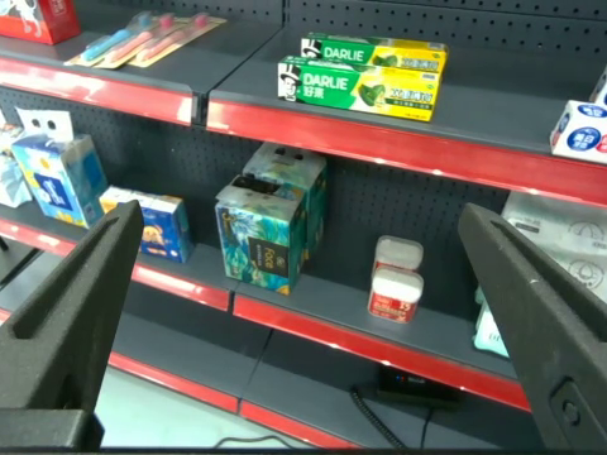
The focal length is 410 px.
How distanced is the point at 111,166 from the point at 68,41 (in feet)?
1.381

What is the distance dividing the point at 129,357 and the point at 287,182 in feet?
2.110

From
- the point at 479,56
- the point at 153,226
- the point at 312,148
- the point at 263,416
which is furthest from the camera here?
the point at 263,416

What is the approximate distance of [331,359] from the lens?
1.051 metres

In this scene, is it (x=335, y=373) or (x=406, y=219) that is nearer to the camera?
(x=406, y=219)

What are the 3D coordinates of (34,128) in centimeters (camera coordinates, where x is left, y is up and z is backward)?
(53.6, 19.9, -79.3)

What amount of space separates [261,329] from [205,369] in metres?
0.177

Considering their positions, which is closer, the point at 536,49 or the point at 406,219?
the point at 536,49

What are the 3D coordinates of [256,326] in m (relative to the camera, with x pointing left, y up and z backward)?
(0.126, -0.264, -1.098)

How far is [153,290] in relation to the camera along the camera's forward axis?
1158 millimetres

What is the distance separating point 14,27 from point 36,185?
1.028 ft

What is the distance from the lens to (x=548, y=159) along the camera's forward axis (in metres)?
0.436

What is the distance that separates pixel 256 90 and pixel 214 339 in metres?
0.736

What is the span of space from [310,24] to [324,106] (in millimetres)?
278

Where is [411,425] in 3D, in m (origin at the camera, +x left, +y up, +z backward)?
(-0.244, -0.449, -0.954)

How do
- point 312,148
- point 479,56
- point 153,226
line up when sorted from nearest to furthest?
point 312,148, point 479,56, point 153,226

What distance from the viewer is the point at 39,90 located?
1.918 feet

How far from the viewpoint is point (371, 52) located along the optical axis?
0.543m

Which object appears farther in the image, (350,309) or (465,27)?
(350,309)

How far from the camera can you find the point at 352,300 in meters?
0.772

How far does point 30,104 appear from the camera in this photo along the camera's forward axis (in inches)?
40.10

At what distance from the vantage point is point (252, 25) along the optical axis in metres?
0.706

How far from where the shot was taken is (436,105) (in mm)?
511
